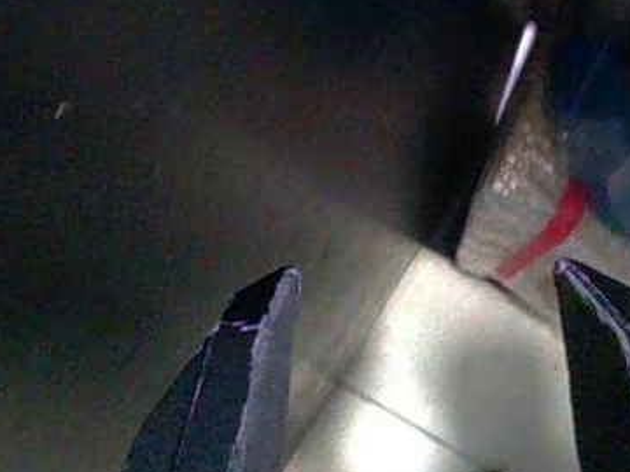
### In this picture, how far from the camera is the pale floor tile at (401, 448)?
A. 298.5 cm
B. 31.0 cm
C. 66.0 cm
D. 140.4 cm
C. 66.0 cm

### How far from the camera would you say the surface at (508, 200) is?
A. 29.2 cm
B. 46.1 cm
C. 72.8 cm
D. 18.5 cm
B. 46.1 cm

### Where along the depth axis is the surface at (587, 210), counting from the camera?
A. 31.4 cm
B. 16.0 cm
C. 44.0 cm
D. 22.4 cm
C. 44.0 cm

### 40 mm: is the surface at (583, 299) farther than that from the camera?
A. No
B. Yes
B. Yes

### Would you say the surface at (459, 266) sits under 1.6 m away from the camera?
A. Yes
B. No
A. Yes

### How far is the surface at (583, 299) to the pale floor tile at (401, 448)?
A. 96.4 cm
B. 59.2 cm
B. 59.2 cm

